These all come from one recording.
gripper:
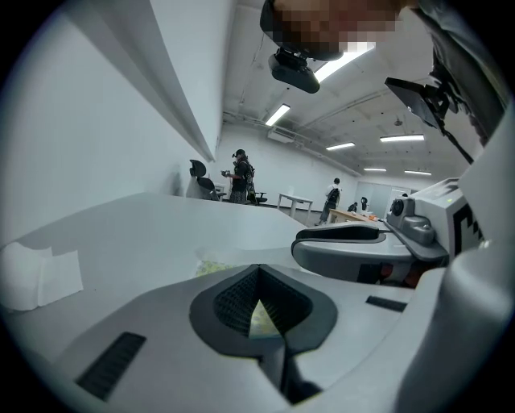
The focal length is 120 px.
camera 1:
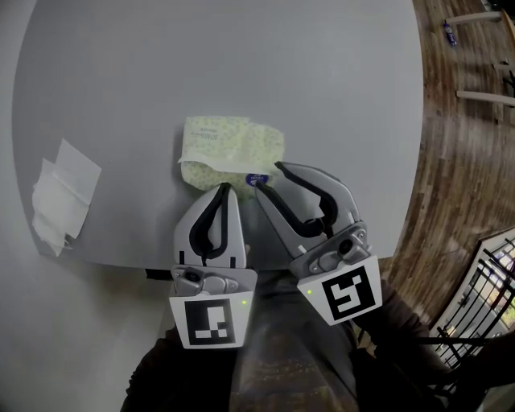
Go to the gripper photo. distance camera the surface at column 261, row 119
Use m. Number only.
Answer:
3.68
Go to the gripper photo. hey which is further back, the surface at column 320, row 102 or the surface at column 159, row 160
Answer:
surface at column 320, row 102
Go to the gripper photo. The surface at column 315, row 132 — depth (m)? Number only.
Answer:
4.31
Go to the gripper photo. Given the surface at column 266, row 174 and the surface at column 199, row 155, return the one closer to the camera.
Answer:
surface at column 199, row 155
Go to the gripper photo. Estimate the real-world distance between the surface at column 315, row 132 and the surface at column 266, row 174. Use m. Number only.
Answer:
2.76
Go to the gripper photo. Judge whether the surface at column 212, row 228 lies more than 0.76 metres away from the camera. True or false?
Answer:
False.
